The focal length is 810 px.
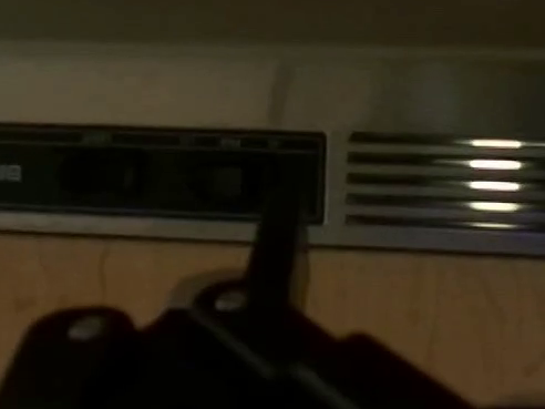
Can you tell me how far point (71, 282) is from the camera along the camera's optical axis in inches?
11.38

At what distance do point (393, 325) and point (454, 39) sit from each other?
9.3 cm

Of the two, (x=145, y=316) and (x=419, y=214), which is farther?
(x=145, y=316)

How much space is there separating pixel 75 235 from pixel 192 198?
0.044 metres

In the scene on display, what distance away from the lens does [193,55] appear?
26.5cm

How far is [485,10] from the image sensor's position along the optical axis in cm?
23.6

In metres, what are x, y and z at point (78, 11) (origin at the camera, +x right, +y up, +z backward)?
(-0.062, 0.063, -0.270)

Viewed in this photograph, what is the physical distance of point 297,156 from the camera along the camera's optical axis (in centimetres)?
26.2

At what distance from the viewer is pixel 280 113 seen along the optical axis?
0.857 feet

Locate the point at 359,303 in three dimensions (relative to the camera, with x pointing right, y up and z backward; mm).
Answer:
(28, -32, -264)

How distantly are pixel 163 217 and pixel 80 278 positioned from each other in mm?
37

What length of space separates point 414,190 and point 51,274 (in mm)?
127

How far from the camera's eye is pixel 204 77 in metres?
0.266

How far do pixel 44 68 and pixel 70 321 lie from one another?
0.185 metres

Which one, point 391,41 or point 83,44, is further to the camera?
point 83,44

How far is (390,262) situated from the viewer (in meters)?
0.260

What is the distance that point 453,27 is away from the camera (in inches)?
9.49

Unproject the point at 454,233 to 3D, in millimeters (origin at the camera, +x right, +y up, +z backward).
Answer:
(57, -9, -252)

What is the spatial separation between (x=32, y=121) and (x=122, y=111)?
0.032m

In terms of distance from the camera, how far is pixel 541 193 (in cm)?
24.3
